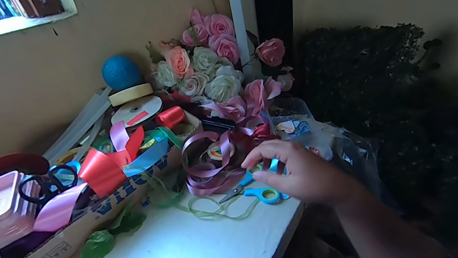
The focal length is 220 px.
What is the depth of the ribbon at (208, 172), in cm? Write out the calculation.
Opposite edges: (209, 131), (209, 195)
Physical size ≈ 12.6 cm
Size in pixels = 195 − 131 = 64 px
Depth = focal length × physical size ÷ size in pixels = 220 × 12.6 ÷ 64 = 43.3 cm
